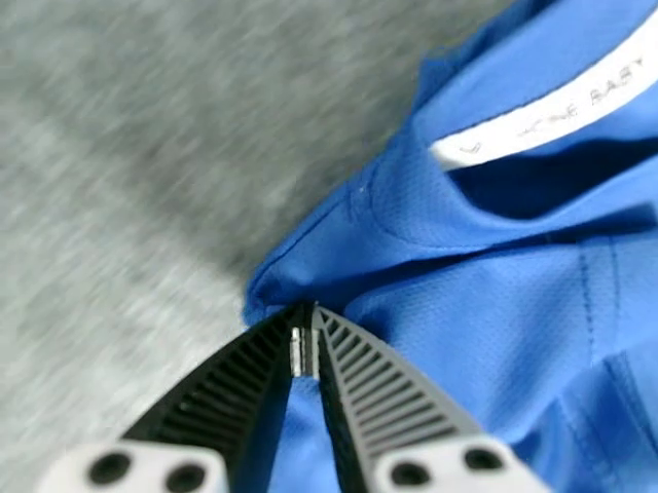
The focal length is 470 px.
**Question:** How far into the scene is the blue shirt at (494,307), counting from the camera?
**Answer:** 0.134 meters

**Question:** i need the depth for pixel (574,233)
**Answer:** 0.134 meters

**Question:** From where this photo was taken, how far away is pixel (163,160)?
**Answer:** 0.131 meters

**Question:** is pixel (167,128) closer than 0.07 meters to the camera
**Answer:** nope

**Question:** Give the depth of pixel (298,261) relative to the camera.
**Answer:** 0.133 meters

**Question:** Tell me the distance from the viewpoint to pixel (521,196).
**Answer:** 0.130 meters

